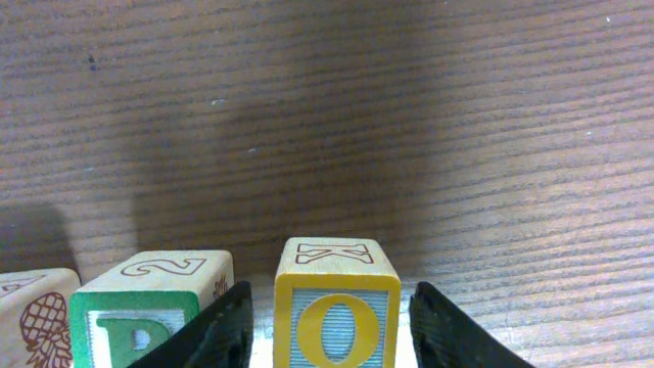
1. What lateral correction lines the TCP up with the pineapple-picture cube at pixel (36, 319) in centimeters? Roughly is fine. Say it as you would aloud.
eight centimetres to the left
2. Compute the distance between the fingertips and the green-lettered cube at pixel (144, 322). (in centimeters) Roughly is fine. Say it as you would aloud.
five centimetres
